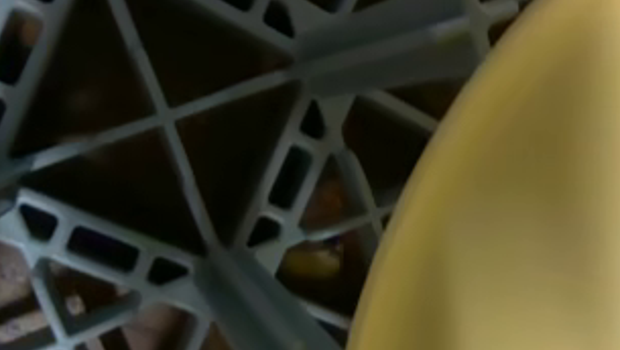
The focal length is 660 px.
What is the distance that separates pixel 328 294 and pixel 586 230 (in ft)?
0.263

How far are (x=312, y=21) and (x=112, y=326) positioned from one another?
3.28 inches

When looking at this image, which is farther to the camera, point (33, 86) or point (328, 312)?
point (328, 312)

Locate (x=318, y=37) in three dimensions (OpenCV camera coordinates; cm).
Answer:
(0.2, -3.1, 15.4)

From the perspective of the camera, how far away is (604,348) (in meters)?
0.109

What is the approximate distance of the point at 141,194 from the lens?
0.155m

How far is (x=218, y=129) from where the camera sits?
159 millimetres

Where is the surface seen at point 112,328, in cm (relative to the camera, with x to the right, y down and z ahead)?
(-4.4, 3.5, 14.8)

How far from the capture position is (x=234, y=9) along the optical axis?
155 millimetres

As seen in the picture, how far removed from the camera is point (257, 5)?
0.514ft

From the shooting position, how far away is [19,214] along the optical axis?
0.144 meters

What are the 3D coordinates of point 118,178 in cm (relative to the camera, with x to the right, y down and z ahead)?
(-4.3, 0.1, 15.3)

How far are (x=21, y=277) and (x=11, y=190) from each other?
0.079 ft

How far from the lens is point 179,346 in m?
0.161

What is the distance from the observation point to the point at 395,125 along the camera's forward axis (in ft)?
0.557

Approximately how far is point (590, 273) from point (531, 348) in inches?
0.64

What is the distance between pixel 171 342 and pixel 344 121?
0.069 metres

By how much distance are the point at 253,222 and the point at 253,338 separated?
45mm

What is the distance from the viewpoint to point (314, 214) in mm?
167
